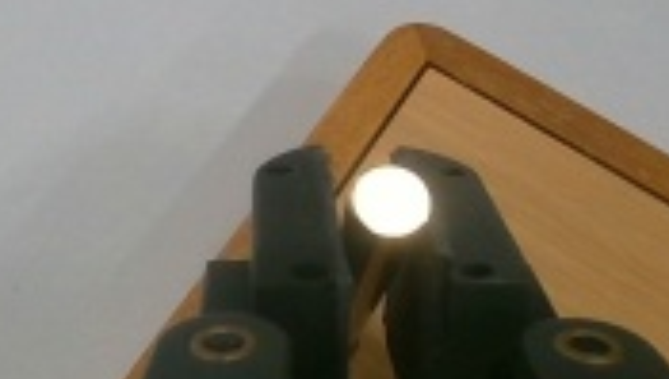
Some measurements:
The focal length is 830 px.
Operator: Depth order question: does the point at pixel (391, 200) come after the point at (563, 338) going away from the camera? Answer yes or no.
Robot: yes
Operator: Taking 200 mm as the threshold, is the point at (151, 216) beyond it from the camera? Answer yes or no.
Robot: no
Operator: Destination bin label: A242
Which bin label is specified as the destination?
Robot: A242
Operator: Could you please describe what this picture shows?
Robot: Two dark gripper fingers are positioned on either side of a bright, round white spot, above a wooden board or tray with a raised border on a pale surface.
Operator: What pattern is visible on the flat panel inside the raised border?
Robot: Fine wood grain
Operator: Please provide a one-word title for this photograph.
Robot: Gripper
